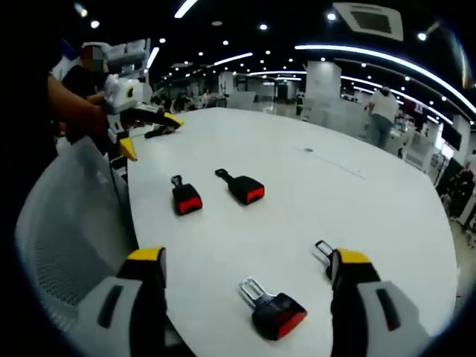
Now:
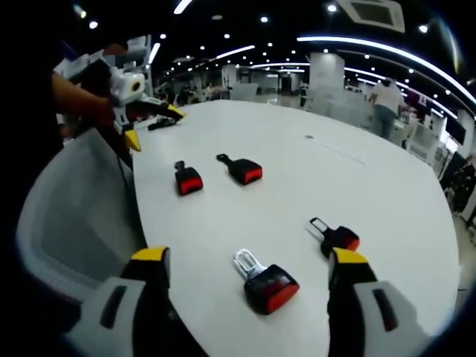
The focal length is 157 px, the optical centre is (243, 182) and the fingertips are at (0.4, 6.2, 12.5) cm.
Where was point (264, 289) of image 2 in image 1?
[273, 317]
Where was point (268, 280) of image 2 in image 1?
[277, 308]
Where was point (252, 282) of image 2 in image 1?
[261, 312]
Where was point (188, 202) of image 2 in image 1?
[187, 223]
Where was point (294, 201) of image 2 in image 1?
[297, 222]
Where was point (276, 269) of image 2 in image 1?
[284, 298]
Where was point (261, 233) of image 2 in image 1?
[266, 258]
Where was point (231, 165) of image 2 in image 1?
[232, 182]
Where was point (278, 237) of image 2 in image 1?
[283, 262]
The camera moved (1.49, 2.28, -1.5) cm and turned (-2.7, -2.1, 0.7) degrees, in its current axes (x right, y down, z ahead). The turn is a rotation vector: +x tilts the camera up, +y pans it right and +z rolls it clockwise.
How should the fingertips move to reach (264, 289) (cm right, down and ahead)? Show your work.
Same point in image 1: (273, 317)
Lens distortion: too large to triangulate
Depth: about 12.9 cm
Right of the camera: about 2.1 cm
Down from the camera: about 10.6 cm
Offset = (right, down, depth) - fingertips = (2.1, 10.6, 12.9) - (0.4, 6.2, 12.5) = (1.7, 4.4, 0.4) cm
If I closed now, would that point be between the fingertips? no
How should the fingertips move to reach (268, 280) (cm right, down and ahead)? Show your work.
Same point in image 1: (277, 308)
Lens distortion: too large to triangulate
Depth: about 13.6 cm
Right of the camera: about 2.6 cm
Down from the camera: about 9.9 cm
Offset = (right, down, depth) - fingertips = (2.6, 9.9, 13.6) - (0.4, 6.2, 12.5) = (2.2, 3.7, 1.1) cm
If I closed now, would that point be between the fingertips? no
